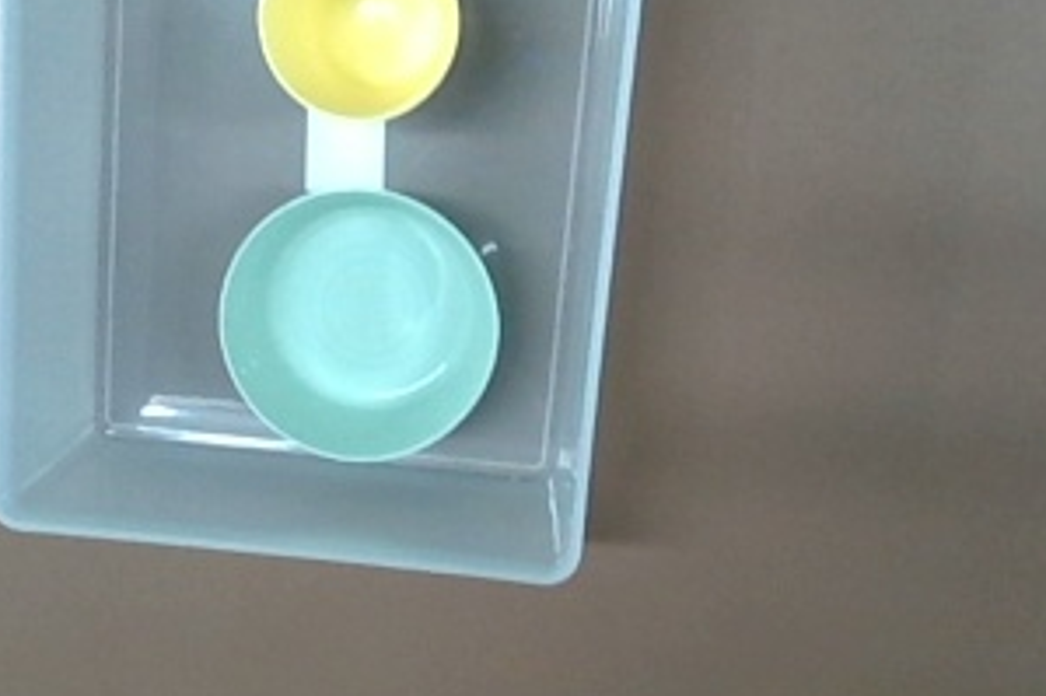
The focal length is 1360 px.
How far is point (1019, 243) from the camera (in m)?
0.61
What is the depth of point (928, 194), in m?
0.60
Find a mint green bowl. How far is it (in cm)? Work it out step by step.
Position in the image: (358, 295)
Edges: (222, 327), (498, 327)
Size in the image = 498 - 222 = 276 px
Physical size: about 12.2 cm
Distance = focal length * physical size / size in the image = 1360 * 12.2 / 276 = 60.1 cm
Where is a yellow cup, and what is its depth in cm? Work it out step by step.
Position in the image: (358, 5)
Edges: (260, 17), (456, 17)
Size in the image = 456 - 260 = 196 px
Physical size: about 7.8 cm
Distance = focal length * physical size / size in the image = 1360 * 7.8 / 196 = 54.1 cm
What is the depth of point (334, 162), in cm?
61.6
